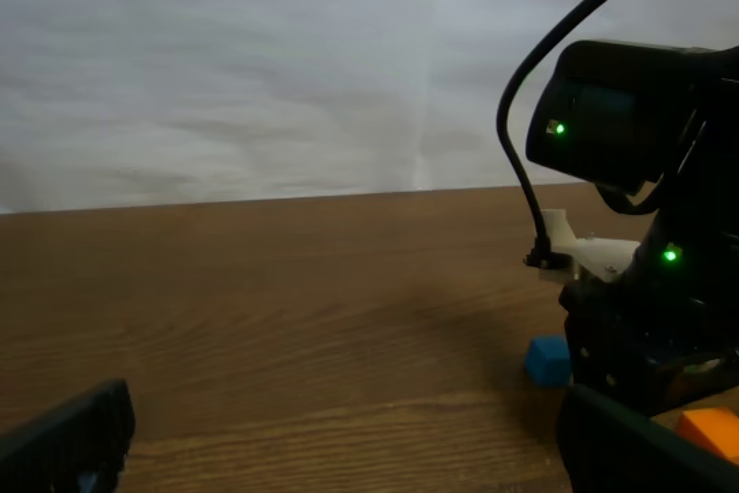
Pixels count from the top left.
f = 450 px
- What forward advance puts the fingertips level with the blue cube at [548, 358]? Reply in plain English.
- The approach depth from the fingertips to the blue cube at [548, 358] is about 20.4 cm.
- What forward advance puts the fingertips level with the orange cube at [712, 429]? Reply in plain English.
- The approach depth from the fingertips to the orange cube at [712, 429] is about 10.0 cm.
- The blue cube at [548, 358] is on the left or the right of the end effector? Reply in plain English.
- Compared with the jaws, the blue cube at [548, 358] is off to the right.
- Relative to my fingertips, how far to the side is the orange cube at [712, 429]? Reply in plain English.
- The lateral offset of the orange cube at [712, 429] from the gripper fingertips is 18.3 cm to the right.
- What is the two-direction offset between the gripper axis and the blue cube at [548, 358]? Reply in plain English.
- To line the gripper up with the blue cube at [548, 358] in its own frame, it should move 14.7 cm to the right and 15.2 cm down.
